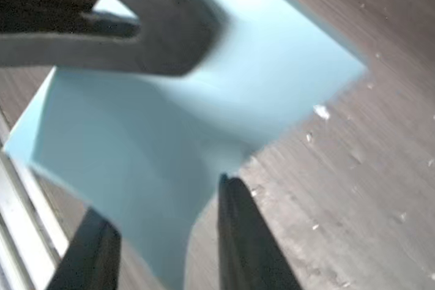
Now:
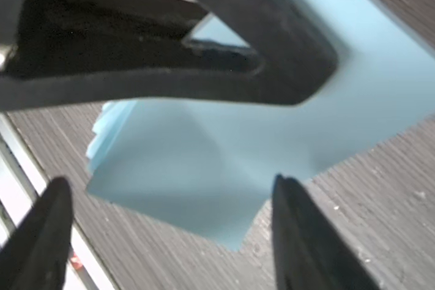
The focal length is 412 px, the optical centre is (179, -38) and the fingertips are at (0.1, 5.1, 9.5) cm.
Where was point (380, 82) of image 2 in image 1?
[268, 54]
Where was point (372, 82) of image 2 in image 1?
[261, 54]
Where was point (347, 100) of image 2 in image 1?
[241, 74]
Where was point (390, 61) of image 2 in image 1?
[274, 31]
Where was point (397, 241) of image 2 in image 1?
[376, 266]
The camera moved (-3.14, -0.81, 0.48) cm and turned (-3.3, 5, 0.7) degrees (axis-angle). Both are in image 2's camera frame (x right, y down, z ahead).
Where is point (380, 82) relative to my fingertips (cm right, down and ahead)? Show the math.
In image 1: (268, 54)
Lens distortion: small
With the camera's turn undone = (268, 54) rotated by (3.3, -5, -0.7) degrees = (231, 27)
Shift in x = 231 - 380 = -149 px
Pixels from centre = 231 - 179 = 52 px
Depth = (focal length * move right - pixels from centre * move ahead) / shift = (412 * (-3.14) - 52 * 0.48) / (-149) = (-1293.68 - 24.96) / (-149) = -1318.64 / (-149) = 8.8 cm
Right of the camera ~ 4.3 cm
Down from the camera ~ 2.4 cm
From the fingertips = (right, down, depth) - fingertips = (4.3, 2.4, 8.8) - (0.1, 5.1, 9.5) = (4.2, -2.7, -0.7) cm
Would the fingertips close on that exact spot? no
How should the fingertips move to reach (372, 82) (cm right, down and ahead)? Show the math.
In image 1: (261, 54)
Lens distortion: small
With the camera's turn undone = (261, 54) rotated by (3.3, -5, -0.7) degrees = (224, 28)
Shift in x = 224 - 372 = -148 px
Pixels from centre = 224 - 179 = 45 px
Depth = (focal length * move right - pixels from centre * move ahead) / shift = (412 * (-3.14) - 45 * 0.48) / (-148) = (-1293.68 - 21.6) / (-148) = -1315.28 / (-148) = 8.9 cm
Right of the camera ~ 4.2 cm
Down from the camera ~ 2.4 cm
From the fingertips = (right, down, depth) - fingertips = (4.2, 2.4, 8.9) - (0.1, 5.1, 9.5) = (4.1, -2.7, -0.6) cm
Would the fingertips close on that exact spot? no
